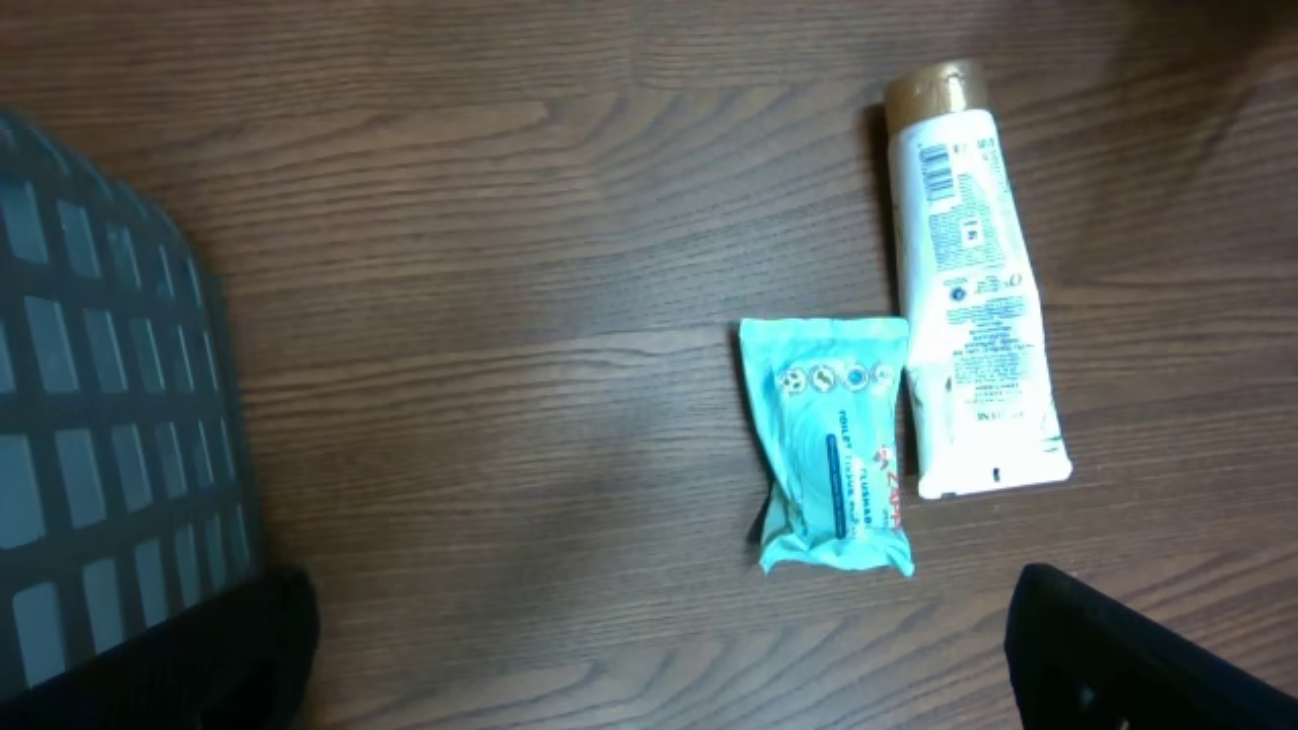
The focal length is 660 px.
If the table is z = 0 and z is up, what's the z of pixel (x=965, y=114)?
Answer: 0.043m
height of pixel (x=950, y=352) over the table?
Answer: 0.032m
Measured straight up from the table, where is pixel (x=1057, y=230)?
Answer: 0.000m
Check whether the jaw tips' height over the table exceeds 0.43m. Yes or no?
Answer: no
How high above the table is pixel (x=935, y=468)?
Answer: 0.025m
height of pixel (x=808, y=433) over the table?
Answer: 0.024m
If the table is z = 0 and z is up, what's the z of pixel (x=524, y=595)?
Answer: 0.000m
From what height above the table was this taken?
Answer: 0.335m
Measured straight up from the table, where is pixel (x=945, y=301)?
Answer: 0.032m
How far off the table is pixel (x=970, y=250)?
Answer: 0.040m
